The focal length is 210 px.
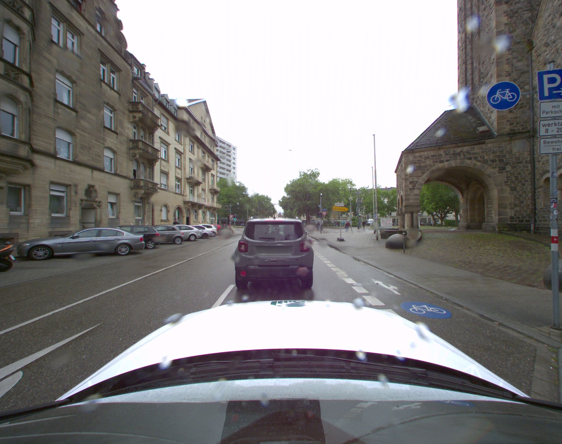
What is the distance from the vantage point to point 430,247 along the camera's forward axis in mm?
10631

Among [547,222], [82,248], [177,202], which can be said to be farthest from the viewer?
[177,202]

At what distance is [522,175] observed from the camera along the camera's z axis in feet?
44.3

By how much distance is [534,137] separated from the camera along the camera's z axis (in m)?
2.96

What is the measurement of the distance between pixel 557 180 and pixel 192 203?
35.2 m

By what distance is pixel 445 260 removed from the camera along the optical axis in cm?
790

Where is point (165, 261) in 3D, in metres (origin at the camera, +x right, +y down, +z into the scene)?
(-5.16, 1.75, 9.10)

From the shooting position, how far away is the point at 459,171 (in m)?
16.9

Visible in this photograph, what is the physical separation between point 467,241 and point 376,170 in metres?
7.04

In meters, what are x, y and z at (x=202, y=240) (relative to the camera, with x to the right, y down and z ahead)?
(-8.17, 1.94, 20.74)

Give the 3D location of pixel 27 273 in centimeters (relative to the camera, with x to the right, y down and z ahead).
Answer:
(-843, 172, 689)

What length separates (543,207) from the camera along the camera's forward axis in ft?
41.0

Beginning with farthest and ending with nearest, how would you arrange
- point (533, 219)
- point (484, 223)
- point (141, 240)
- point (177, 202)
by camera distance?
point (177, 202), point (484, 223), point (533, 219), point (141, 240)

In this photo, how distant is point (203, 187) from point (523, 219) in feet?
131

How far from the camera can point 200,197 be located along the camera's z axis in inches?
1431

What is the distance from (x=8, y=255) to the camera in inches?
275

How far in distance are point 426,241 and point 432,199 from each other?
57071mm

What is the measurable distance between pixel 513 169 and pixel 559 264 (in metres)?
13.6

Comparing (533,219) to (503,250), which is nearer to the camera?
(503,250)

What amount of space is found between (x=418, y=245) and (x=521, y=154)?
1018cm

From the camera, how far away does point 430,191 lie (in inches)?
2302

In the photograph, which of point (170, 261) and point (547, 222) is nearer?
point (170, 261)

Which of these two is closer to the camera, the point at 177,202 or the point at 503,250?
the point at 503,250
